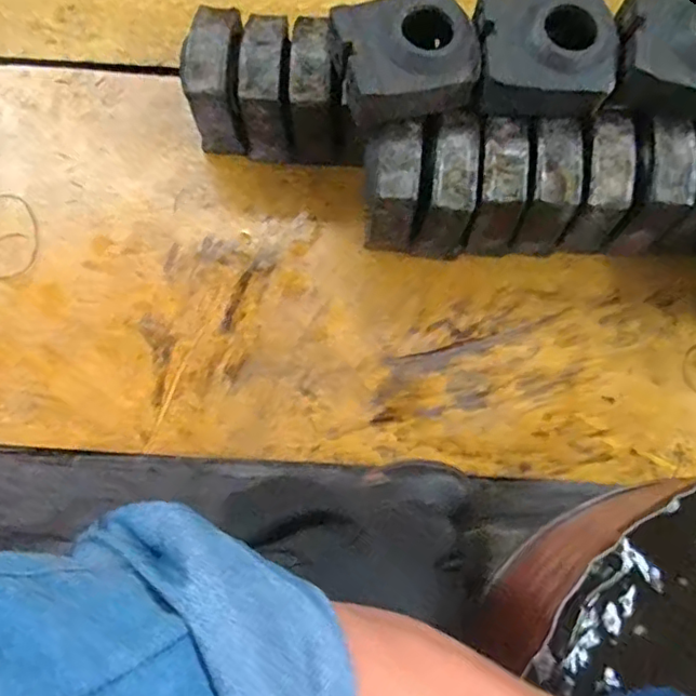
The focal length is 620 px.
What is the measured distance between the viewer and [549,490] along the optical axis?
0.866 metres

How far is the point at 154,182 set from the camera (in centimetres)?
105.7

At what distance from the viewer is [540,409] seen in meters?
0.923

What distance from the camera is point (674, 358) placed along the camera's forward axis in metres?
0.952

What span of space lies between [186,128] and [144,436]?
1.720 ft

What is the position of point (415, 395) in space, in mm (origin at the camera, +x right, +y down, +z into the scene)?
(102, 71, 931)

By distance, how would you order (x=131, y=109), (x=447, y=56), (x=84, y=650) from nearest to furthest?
(x=84, y=650), (x=447, y=56), (x=131, y=109)

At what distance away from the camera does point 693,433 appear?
2.967 ft

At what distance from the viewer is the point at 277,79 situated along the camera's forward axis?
0.909 metres

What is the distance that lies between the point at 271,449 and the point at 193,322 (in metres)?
0.244

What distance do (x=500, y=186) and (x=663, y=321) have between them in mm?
362

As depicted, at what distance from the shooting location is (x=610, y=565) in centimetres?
53.7

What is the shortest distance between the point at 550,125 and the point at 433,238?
0.228 metres

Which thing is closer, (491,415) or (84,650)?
(84,650)

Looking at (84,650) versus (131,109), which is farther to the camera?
(131,109)

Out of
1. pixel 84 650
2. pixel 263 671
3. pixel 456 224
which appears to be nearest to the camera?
pixel 84 650

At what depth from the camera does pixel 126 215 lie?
3.432 feet

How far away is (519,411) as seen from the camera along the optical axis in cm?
92.0

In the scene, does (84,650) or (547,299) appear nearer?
(84,650)

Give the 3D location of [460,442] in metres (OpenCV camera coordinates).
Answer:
(0.166, 0.139, 0.908)

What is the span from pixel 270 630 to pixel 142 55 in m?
1.196

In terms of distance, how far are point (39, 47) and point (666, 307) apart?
3.908 ft

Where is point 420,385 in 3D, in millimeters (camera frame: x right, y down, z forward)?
(111, 56, 936)
